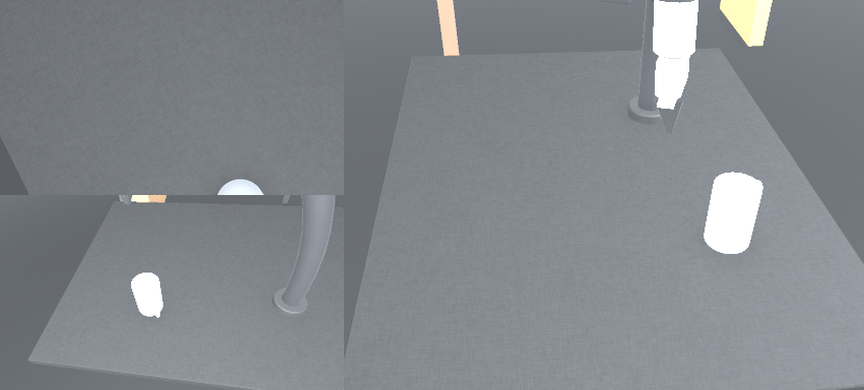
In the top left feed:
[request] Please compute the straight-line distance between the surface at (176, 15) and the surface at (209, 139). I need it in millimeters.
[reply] 191 millimeters
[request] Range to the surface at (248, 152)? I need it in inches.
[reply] 15.6 inches
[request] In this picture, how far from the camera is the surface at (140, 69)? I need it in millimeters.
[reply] 400 millimeters
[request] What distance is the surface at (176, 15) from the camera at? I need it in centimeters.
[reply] 39.2 centimeters
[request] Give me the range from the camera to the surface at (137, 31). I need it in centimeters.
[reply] 39.7 centimeters
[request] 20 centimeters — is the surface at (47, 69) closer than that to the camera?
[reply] no
